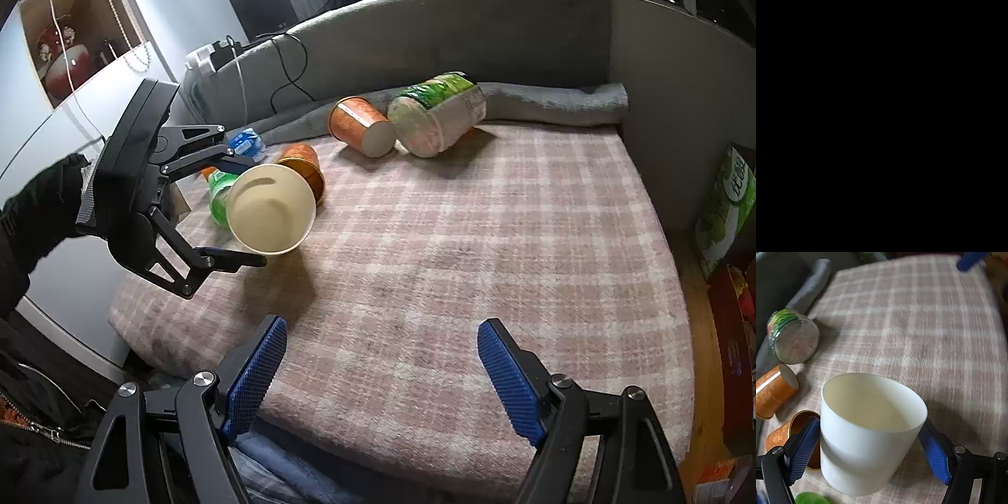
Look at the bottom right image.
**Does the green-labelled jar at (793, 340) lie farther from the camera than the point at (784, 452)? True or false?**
True.

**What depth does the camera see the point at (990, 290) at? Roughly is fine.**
19 cm.

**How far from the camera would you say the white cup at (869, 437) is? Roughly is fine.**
7 cm.

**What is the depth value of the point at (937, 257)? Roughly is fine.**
24 cm.

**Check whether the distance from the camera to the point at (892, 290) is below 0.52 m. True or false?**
True.

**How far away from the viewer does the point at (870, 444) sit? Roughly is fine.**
7 cm.

